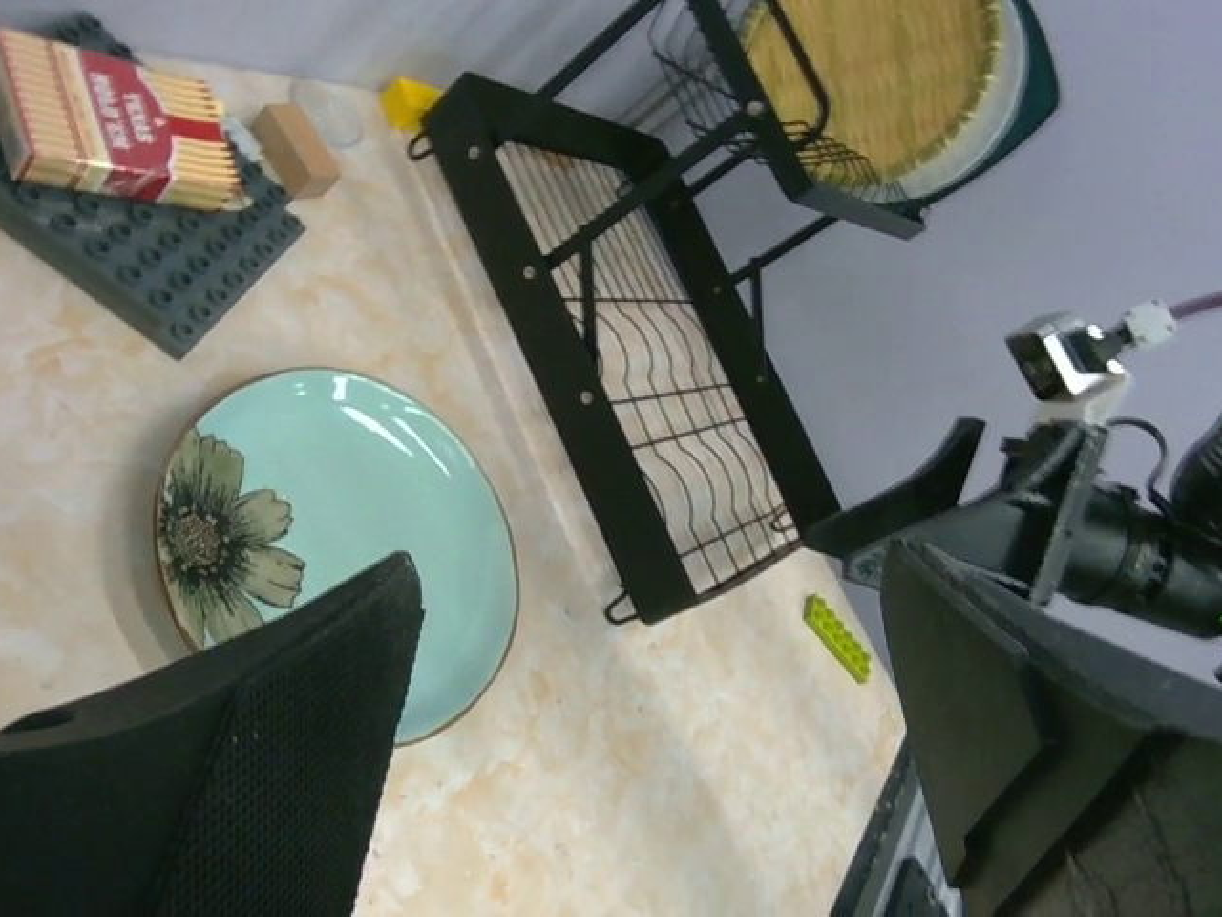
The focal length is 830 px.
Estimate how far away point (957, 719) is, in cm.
11.1
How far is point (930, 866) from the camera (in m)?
0.75
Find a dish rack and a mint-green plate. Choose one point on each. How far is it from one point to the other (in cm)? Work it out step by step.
Dish rack: at (638, 333), depth ~ 71.5 cm
Mint-green plate: at (323, 478), depth ~ 43.1 cm
Offset in the image plane ~ 19.7 cm
Depth offset = 71.5 - 43.1 = 28.4 cm
Distance = sqrt(offset in the image plane**2 + depth offset**2) = sqrt(19.7**2 + 28.4**2) = 34.6 cm
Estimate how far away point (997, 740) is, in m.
0.10
